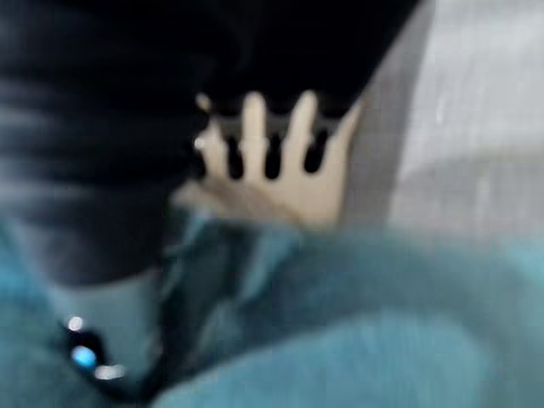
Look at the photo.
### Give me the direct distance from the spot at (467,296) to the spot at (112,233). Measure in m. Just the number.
0.128

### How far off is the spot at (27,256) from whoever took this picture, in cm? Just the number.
7.2

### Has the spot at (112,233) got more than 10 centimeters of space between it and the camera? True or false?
false

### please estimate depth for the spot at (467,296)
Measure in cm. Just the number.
10.6

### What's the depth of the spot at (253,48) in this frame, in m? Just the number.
0.069

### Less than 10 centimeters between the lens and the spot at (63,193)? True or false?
true

